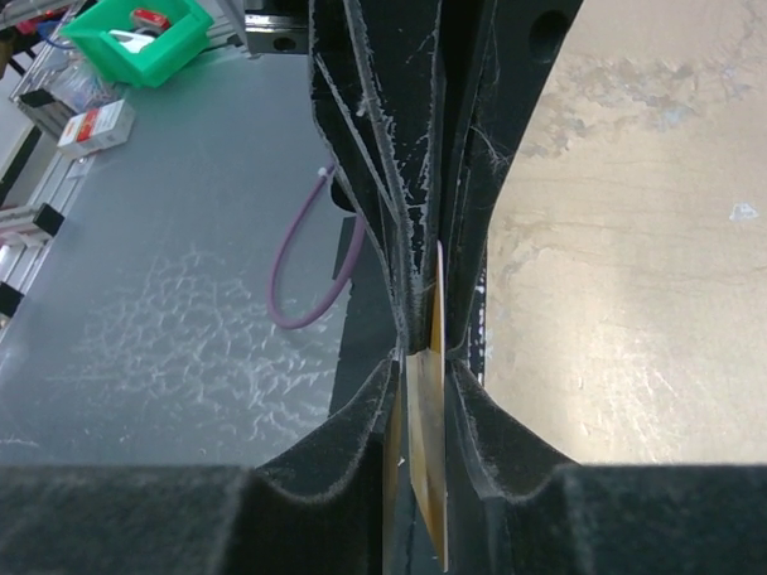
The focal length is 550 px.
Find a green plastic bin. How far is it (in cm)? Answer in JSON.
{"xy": [146, 68], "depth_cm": 68.0}
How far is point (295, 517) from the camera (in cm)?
4.4
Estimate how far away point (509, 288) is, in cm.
40.3
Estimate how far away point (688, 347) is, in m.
0.337
